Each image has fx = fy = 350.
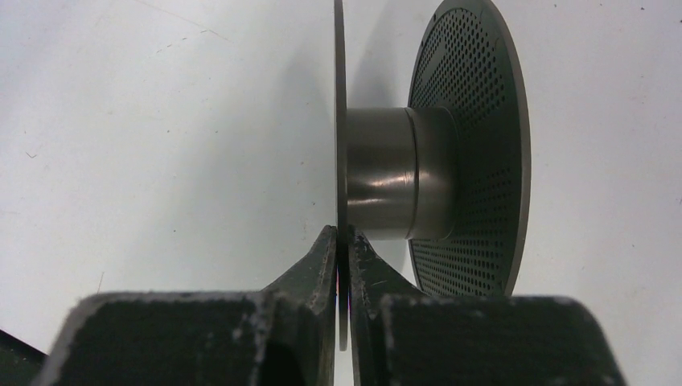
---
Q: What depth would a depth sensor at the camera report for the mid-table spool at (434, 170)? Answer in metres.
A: 0.185
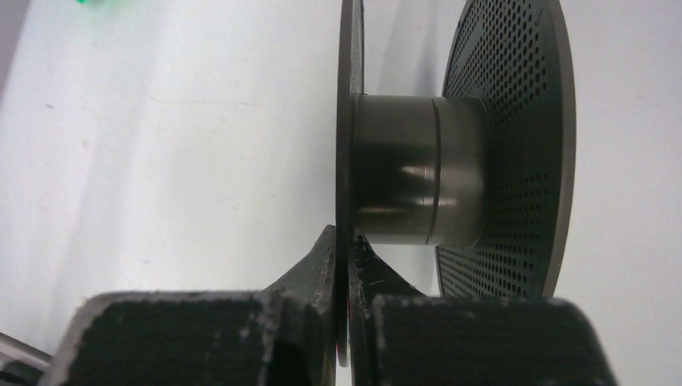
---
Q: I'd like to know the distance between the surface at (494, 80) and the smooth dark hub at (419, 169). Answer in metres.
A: 0.055
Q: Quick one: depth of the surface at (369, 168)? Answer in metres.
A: 0.173
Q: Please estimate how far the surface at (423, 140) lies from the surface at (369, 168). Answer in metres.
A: 0.031
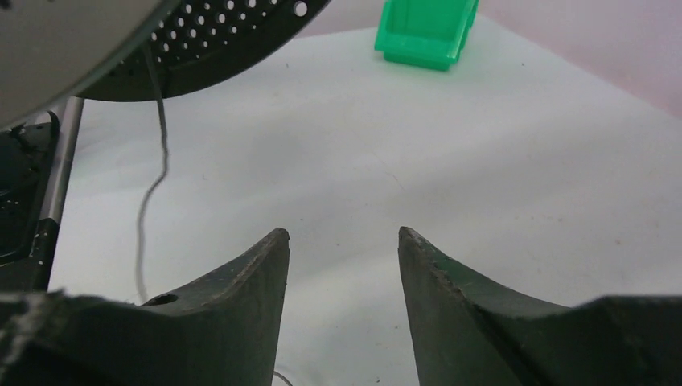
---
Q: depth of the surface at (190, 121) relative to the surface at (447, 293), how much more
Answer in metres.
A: 0.343
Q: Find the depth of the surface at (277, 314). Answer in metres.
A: 0.124
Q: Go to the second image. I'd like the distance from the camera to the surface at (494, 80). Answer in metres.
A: 0.164
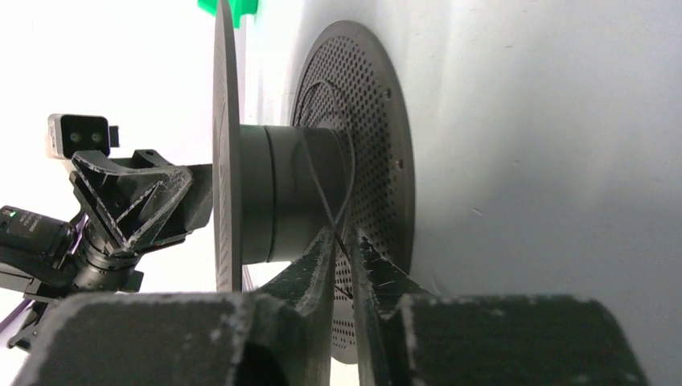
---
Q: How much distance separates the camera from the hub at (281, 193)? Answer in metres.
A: 0.169
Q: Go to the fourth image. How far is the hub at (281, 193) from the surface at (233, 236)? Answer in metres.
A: 0.059
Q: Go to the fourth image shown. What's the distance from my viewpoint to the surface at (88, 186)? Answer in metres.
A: 0.292
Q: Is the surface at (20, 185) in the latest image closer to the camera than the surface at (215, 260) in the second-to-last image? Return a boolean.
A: false
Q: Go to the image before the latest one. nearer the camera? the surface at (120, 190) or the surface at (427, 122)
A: surface at (120, 190)
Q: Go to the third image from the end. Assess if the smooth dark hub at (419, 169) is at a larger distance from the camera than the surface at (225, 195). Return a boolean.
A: false
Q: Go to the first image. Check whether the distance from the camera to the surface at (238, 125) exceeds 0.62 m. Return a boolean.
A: false
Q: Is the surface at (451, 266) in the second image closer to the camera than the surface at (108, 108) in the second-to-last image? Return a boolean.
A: true
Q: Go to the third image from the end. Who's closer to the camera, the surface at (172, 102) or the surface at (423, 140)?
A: surface at (423, 140)
